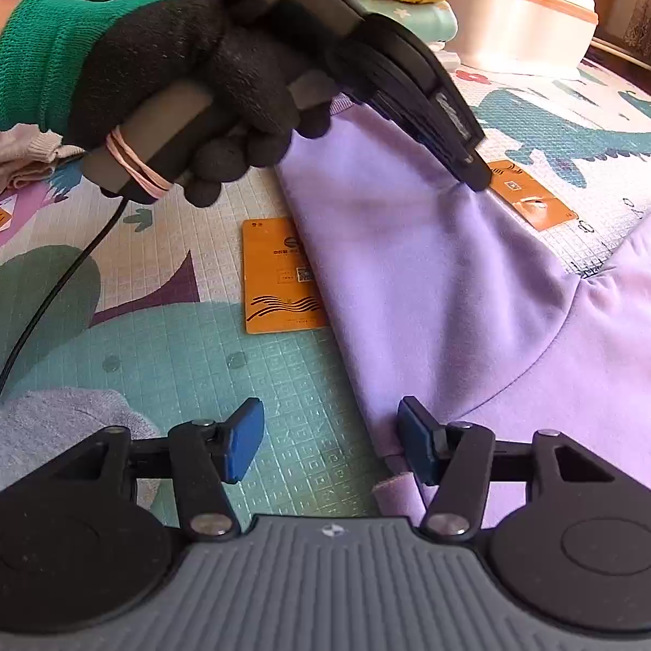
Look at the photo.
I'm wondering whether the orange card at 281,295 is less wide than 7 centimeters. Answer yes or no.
yes
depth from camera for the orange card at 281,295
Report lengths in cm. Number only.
21.3
